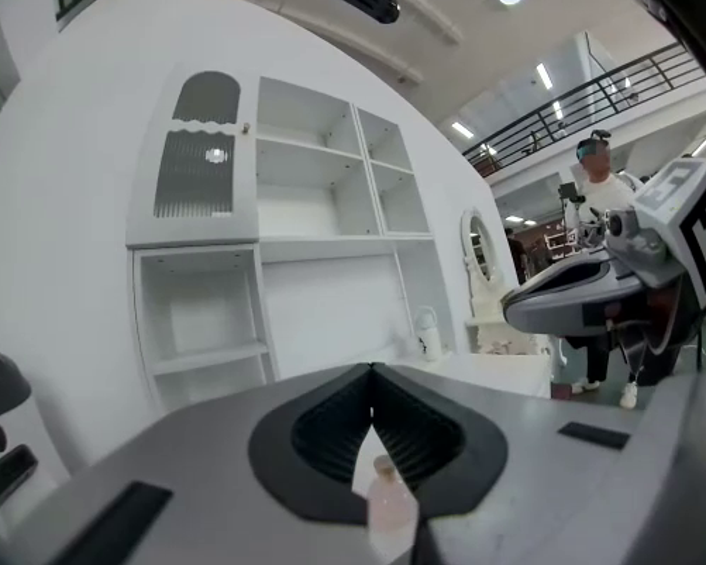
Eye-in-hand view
Input: What distance is pixel (353, 154) from the camera at?
Output: 763 mm
Input: What's the distance from my viewpoint to pixel (257, 319)?
Output: 573 mm
Input: Tell me how far into the scene pixel (406, 347) sits, measured from the camera.
Output: 1012 mm
Input: Need the closer of pixel (168, 255) and pixel (392, 251) to the camera.
Output: pixel (168, 255)
Input: Find the depth of pixel (354, 345).
Output: 883 mm
Input: How far back from the lens is pixel (276, 72)?
Output: 851 mm
